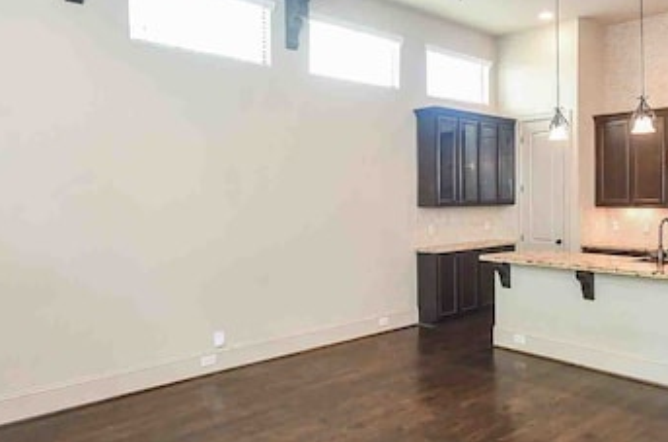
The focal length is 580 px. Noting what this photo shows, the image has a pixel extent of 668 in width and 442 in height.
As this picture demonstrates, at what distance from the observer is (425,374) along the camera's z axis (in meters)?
4.96

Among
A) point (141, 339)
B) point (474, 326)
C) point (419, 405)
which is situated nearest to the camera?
point (419, 405)

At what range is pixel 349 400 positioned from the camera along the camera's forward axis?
14.7 ft

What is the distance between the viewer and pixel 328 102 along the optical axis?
6.03 m

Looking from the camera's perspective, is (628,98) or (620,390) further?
(628,98)

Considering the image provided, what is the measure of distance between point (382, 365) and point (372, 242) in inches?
61.7

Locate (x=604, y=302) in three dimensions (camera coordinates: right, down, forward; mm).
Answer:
(2342, 710, 4738)

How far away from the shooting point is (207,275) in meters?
5.30

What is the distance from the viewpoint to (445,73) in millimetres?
7324

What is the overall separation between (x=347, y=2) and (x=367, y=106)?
1103 mm

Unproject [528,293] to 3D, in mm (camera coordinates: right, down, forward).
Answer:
(1879, 693, 5374)

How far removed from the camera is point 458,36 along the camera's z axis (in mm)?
7299

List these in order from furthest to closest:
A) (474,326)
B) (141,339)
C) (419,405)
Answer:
(474,326) > (141,339) > (419,405)

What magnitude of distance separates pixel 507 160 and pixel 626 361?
3.59 metres

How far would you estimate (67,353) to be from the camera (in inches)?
185

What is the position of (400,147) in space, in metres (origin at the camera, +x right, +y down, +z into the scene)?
(0.79, -0.86, 6.67)

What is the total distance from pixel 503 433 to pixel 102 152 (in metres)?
3.59

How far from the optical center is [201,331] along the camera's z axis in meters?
5.29

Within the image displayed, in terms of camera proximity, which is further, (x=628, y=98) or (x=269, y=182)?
(x=628, y=98)

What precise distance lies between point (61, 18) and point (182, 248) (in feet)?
6.38

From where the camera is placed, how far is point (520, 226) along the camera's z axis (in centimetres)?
776

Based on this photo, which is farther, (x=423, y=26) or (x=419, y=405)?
(x=423, y=26)

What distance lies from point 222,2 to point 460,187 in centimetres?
339
